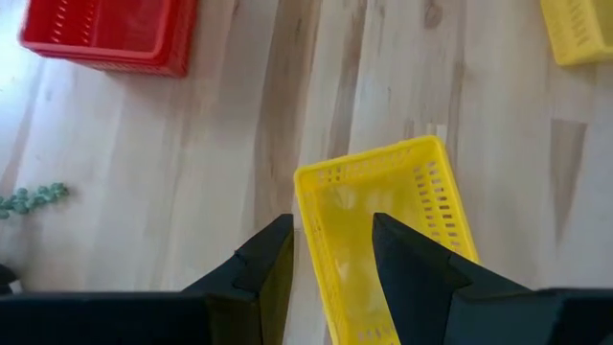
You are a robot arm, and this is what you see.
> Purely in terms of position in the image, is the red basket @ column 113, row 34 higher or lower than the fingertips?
higher
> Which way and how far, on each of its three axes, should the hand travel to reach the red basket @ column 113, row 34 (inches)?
7.9 to the left, then 3.2 up, then 9.0 forward
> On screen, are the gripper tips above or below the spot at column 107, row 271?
above
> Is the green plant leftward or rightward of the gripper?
left
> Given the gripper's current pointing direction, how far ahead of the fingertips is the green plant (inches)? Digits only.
6.4
